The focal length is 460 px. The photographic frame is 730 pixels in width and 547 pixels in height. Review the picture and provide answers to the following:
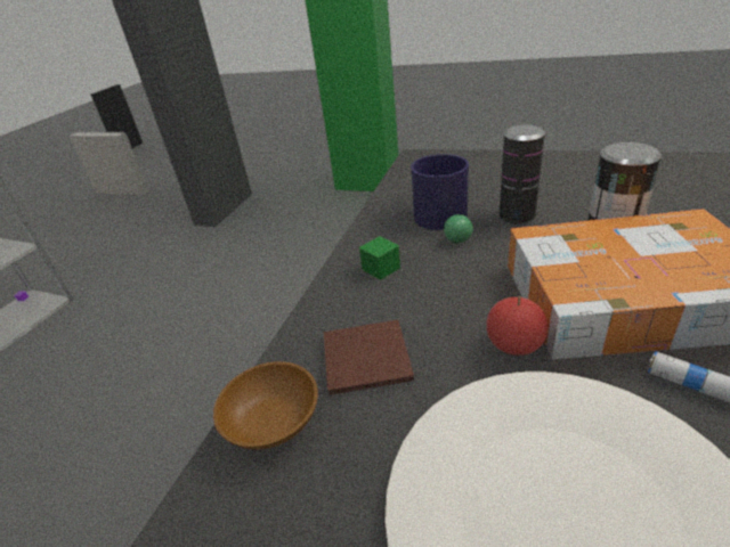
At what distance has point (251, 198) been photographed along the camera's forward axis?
2448 millimetres

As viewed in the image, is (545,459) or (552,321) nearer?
(545,459)

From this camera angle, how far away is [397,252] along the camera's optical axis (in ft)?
2.005

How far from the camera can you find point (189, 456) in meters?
1.187

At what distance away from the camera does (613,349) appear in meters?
0.460

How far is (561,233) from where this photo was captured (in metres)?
0.551

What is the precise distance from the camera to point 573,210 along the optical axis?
705 mm

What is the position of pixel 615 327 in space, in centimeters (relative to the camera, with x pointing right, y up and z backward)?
(24.0, -5.2, -44.3)

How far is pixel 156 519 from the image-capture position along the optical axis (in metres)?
0.376

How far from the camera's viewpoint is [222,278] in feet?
6.067

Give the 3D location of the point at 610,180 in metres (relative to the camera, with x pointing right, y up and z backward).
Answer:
(0.301, 0.114, -0.567)

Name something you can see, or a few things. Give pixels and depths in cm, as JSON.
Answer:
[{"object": "tile", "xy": [366, 358], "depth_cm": 48.6}, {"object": "can", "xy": [520, 173], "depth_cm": 63.9}, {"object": "ball", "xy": [457, 229], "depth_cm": 63.8}]

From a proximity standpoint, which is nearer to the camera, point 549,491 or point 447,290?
point 549,491

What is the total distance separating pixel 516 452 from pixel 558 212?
435 mm

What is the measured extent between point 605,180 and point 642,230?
3.14 inches

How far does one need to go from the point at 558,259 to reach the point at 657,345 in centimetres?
12.7

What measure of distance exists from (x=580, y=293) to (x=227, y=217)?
2071mm
